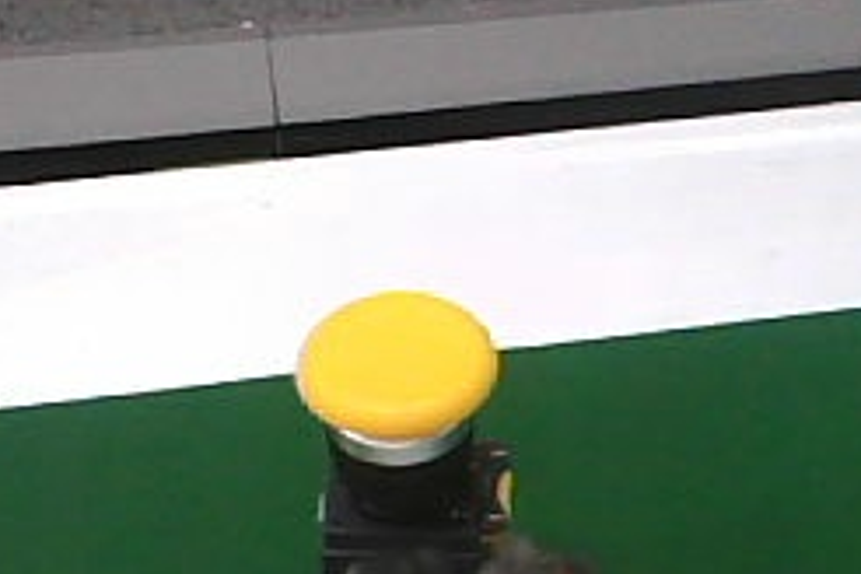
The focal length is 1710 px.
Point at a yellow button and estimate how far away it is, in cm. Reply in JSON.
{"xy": [397, 369], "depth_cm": 32.1}
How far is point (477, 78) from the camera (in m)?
0.625
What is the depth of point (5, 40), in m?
0.579
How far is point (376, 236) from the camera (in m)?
0.588
